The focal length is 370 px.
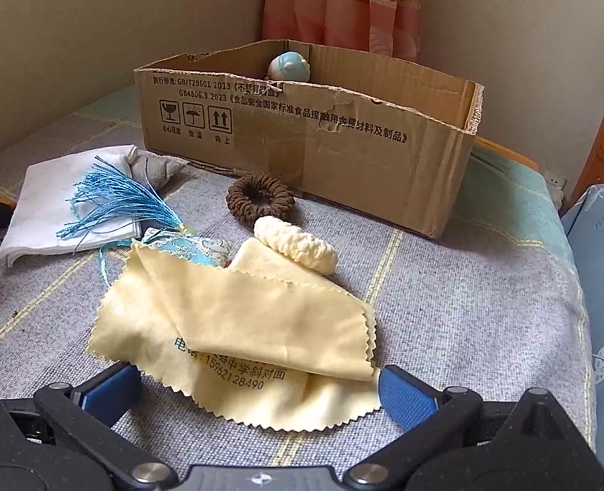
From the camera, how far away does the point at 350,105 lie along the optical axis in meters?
0.205

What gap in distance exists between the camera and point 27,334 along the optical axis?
0.146m

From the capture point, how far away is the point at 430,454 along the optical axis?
0.198 ft

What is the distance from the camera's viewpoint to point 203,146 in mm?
270

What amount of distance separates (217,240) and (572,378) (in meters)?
0.221

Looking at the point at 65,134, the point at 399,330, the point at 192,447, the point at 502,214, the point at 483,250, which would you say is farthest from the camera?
the point at 65,134

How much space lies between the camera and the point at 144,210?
20.9 cm

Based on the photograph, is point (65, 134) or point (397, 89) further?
point (397, 89)

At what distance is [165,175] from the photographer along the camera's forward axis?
0.253 metres

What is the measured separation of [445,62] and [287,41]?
780 millimetres

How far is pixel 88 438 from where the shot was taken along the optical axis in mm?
57

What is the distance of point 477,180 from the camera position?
31.9 centimetres

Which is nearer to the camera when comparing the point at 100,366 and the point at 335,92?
the point at 100,366

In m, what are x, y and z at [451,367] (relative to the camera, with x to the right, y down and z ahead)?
(0.074, 0.057, 0.161)

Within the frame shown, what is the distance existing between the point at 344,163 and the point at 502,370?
0.496 ft

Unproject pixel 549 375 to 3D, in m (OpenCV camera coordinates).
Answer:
(0.135, 0.064, 0.157)

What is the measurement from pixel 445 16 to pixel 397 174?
1.023m

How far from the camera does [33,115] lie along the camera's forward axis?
1.154 feet

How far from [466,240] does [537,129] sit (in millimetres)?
1039

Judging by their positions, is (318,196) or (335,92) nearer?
(335,92)

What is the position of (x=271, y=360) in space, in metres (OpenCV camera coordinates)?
(-0.011, 0.044, 0.136)

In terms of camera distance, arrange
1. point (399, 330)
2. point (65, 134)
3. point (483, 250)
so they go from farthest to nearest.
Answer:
point (65, 134) → point (483, 250) → point (399, 330)
